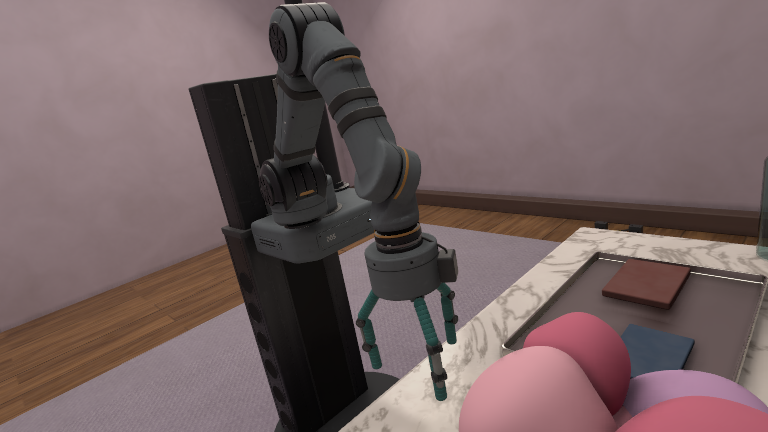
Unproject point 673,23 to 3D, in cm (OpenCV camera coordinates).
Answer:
(159.9, -106.3, 239.3)

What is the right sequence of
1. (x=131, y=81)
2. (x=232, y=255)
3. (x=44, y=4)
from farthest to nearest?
(x=131, y=81), (x=44, y=4), (x=232, y=255)

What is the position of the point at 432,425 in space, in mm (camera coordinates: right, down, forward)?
(97, 419, 866)

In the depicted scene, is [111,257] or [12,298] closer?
[12,298]

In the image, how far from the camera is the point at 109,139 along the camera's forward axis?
324.9 centimetres

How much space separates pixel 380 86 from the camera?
4090 millimetres

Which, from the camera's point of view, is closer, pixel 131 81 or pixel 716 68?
pixel 716 68

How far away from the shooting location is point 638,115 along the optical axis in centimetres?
266.0

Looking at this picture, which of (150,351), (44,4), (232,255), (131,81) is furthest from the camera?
(131,81)

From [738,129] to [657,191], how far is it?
20.90 inches

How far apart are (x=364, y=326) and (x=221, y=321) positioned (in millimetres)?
2097

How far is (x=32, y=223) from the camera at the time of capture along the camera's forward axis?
9.774 ft

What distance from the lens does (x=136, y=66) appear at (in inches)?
131.04

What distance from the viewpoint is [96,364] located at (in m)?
2.29

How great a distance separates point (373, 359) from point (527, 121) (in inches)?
113.72

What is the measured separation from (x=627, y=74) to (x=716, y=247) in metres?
1.66

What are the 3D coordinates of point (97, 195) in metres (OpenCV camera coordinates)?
(-2.135, -0.153, 3.229)

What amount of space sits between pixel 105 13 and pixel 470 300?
3263 millimetres

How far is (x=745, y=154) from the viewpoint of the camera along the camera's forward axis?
7.744ft

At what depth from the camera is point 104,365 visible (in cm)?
226.5

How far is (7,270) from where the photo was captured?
2.91m

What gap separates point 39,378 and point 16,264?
3.638ft
